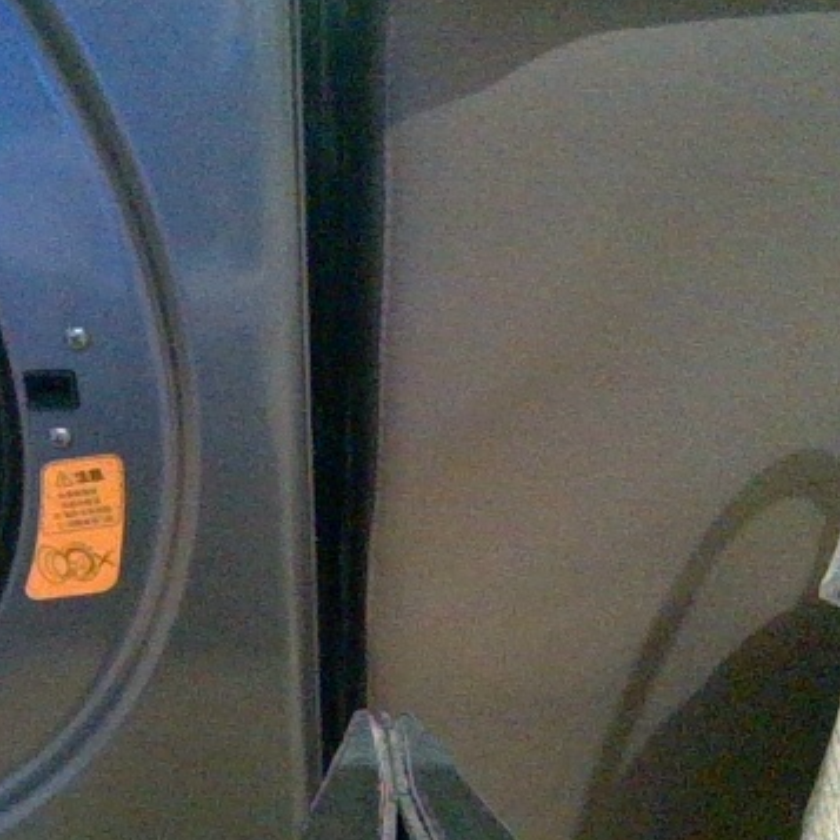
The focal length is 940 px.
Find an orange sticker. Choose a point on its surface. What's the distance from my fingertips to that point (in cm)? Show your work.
Where the fingertips would meet: pixel (357, 737), depth ≈ 10.0 cm
Orange sticker: pixel (81, 528), depth ≈ 35.5 cm
Forward = object depth − fingertip depth = 35.5 − 10.0 = 25.5 cm
Right of the fingertips ≈ -8.4 cm
Down from the fingertips ≈ -2.2 cm
Distance = √(forward² + right² + down²) = √(25.5² + (-8.4)² + (-2.2)²) = 26.9 cm
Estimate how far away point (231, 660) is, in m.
0.383
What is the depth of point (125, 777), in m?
0.414
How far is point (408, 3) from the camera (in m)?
0.284
